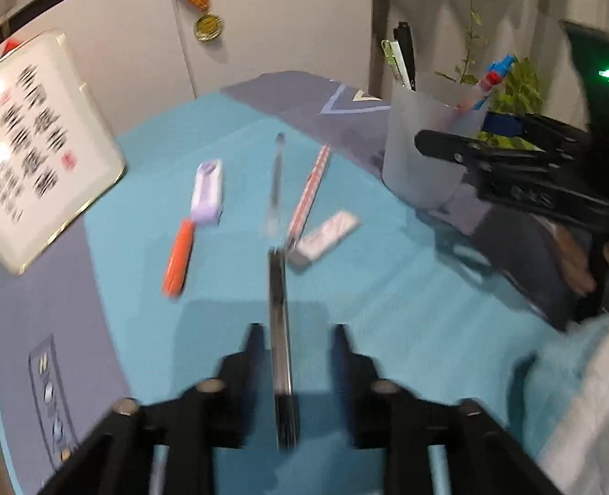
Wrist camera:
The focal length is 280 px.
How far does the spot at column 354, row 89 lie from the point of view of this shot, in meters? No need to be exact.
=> 0.38 m.
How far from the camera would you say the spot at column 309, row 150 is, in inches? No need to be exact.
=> 11 in.
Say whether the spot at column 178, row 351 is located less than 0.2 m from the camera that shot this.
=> Yes.
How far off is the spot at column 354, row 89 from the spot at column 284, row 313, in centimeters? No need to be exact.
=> 37 cm.
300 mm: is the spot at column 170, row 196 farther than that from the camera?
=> No.
